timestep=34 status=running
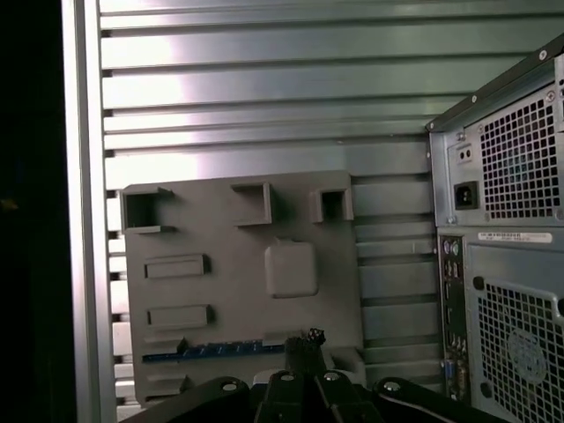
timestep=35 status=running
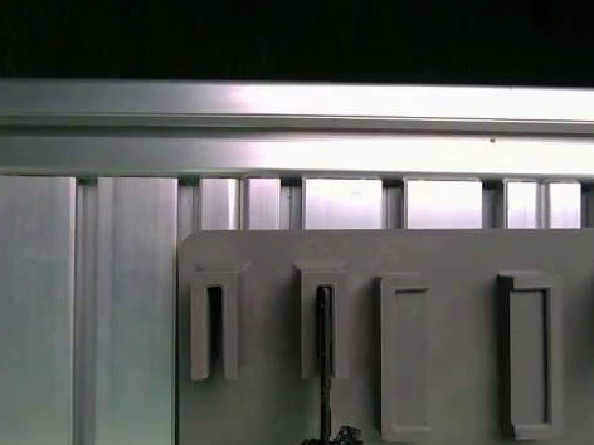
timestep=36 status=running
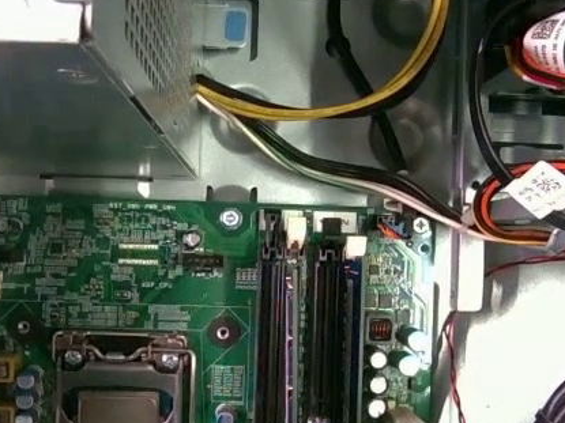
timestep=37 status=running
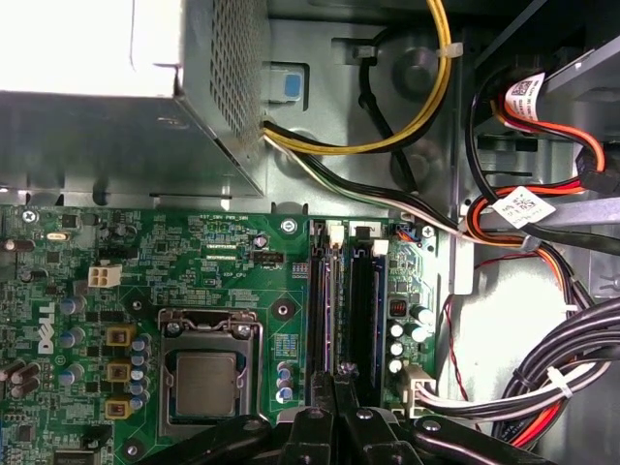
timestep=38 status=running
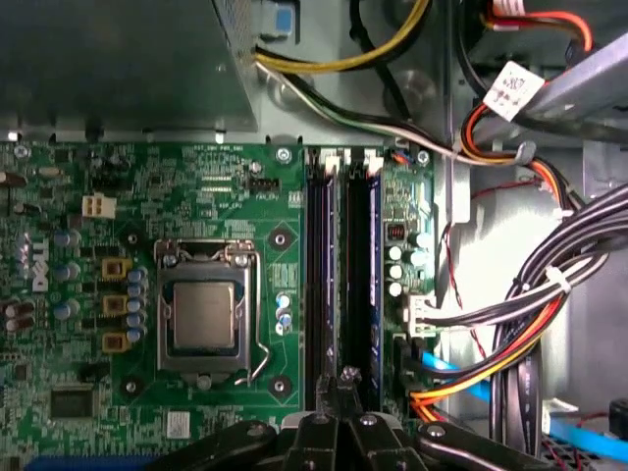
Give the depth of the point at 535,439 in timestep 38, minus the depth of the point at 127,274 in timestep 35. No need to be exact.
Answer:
-47 mm
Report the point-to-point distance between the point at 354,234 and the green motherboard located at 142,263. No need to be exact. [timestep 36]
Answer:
Approximately 81 mm
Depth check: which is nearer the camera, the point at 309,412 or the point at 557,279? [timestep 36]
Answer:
The point at 309,412
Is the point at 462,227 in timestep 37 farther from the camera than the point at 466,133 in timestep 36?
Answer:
No
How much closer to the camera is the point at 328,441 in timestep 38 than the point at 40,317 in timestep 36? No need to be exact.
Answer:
101 mm
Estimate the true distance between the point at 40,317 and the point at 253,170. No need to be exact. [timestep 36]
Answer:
Approximately 99 mm
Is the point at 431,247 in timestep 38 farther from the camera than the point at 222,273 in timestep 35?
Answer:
Yes
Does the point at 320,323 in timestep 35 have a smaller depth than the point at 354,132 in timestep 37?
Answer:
Yes
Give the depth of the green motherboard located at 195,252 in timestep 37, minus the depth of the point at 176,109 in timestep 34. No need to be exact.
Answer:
-143 mm
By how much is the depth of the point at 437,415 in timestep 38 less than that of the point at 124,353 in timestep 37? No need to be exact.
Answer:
27 mm
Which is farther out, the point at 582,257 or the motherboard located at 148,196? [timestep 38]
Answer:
The motherboard located at 148,196
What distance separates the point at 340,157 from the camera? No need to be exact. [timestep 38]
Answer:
Approximately 200 mm
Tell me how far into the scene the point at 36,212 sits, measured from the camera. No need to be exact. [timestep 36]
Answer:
Approximately 200 mm
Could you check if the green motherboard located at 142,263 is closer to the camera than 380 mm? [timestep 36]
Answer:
Yes
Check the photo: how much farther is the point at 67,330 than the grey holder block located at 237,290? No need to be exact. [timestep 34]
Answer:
Approximately 776 mm
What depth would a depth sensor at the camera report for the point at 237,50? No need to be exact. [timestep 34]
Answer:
Approximately 344 mm
